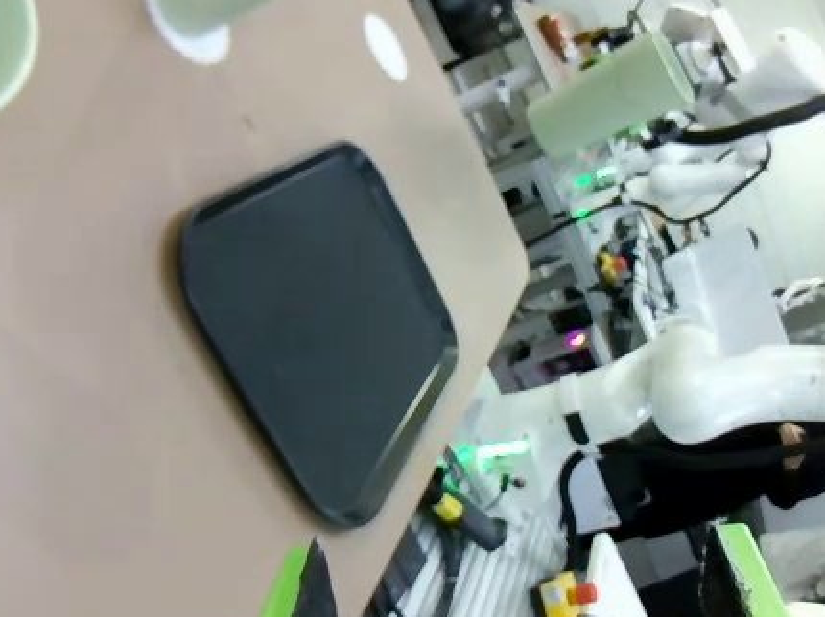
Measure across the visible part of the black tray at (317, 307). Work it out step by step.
True size ≈ 26.5 cm
Opposite edges: (255, 182), (400, 472)
Size in the image = √((400 − 255)² + (472 − 182)²) = 324 px
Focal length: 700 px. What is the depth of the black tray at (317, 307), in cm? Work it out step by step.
Depth = focal length × true size / size in the image = 700 × 26.5 / 324 = 57.3 cm
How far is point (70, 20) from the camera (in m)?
0.389
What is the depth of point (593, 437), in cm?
101.2
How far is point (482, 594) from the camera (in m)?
0.941
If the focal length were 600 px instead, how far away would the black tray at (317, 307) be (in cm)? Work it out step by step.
Depth = focal length × true size / size in the image = 600 × 26.5 / 324 = 49.1 cm
